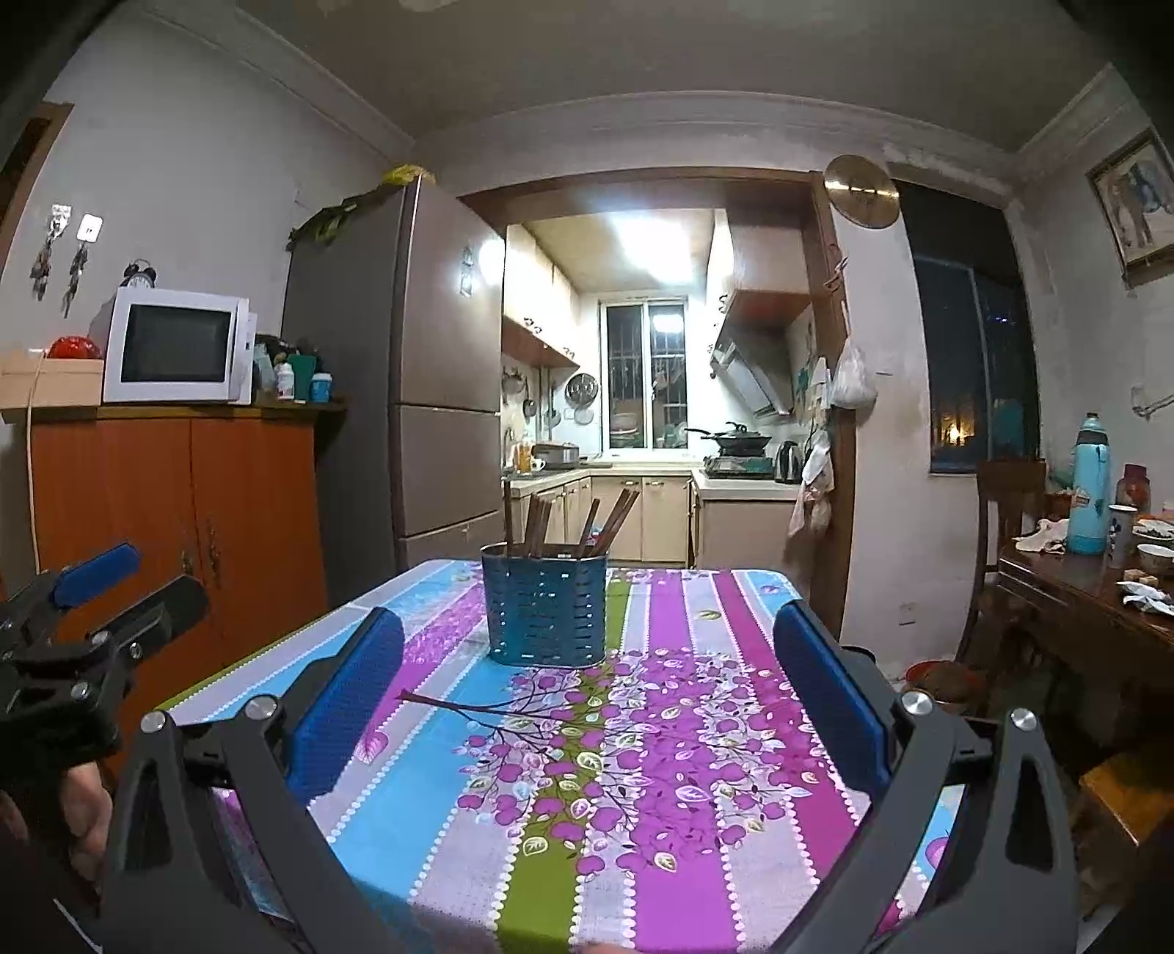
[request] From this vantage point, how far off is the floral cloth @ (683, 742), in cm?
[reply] 36.1 cm
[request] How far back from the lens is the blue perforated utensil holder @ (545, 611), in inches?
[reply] 20.0 in
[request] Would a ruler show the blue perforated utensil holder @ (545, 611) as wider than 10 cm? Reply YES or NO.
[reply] YES
